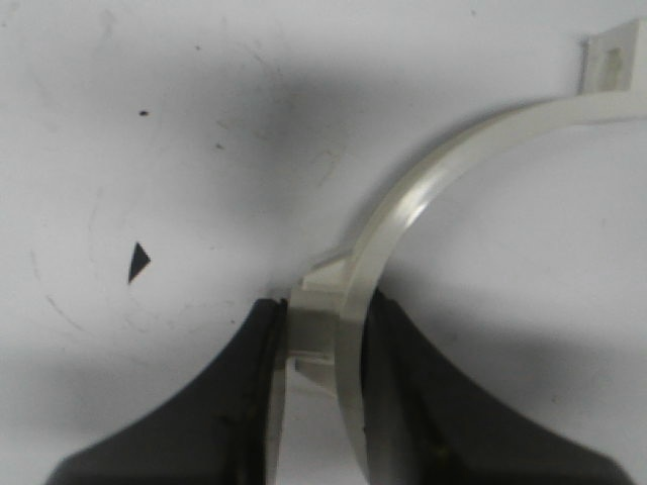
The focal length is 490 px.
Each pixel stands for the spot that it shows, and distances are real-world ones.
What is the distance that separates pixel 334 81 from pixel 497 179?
49 mm

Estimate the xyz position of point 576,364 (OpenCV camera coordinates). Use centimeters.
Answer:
(7.0, 4.0, 13.8)

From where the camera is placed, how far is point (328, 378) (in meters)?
0.12

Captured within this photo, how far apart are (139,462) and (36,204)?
0.09 meters

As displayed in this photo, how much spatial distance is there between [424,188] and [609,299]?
65 mm

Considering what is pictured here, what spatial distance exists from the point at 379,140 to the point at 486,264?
0.143 ft

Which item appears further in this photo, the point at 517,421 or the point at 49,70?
the point at 49,70

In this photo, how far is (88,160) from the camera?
12.0cm

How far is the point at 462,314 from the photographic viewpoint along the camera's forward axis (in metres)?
0.13

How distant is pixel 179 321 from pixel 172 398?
51 millimetres

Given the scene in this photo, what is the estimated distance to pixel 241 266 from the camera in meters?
0.13

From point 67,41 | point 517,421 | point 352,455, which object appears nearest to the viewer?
point 517,421

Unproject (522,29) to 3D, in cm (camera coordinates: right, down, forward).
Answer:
(4.9, -4.7, 12.4)

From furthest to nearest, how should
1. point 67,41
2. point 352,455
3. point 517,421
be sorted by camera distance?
point 352,455, point 67,41, point 517,421

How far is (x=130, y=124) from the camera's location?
119 millimetres

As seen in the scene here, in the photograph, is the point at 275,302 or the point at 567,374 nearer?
the point at 275,302

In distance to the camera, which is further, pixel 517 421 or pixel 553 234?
pixel 553 234

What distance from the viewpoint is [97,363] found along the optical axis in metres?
0.13

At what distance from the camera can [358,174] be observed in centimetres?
12.6

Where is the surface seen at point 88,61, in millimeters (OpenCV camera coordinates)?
(-55, -37, 117)

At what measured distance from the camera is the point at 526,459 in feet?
0.20

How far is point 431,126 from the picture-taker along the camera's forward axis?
126 millimetres

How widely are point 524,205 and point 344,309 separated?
0.06 m
